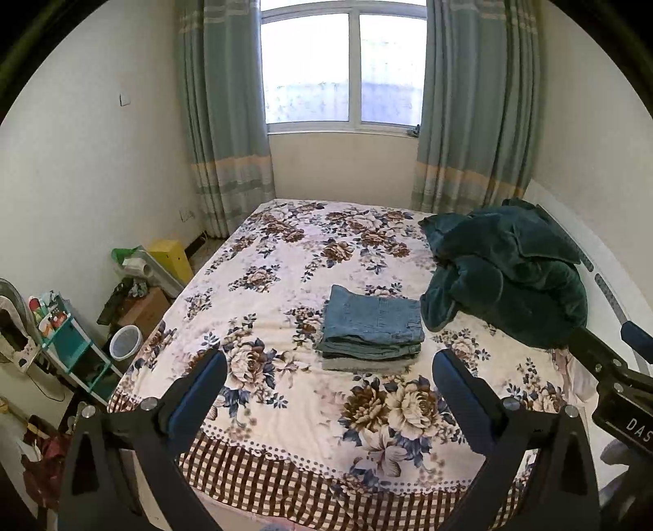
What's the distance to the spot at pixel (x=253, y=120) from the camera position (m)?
1.461 metres.

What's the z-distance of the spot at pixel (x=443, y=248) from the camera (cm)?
95.2 centimetres.

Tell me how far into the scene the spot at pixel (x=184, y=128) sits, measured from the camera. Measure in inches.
58.9 inches.

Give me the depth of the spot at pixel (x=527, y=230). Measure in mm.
767 millimetres.

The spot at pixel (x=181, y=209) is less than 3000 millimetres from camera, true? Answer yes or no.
Yes.

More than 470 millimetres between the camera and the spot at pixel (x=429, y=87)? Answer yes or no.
Yes.

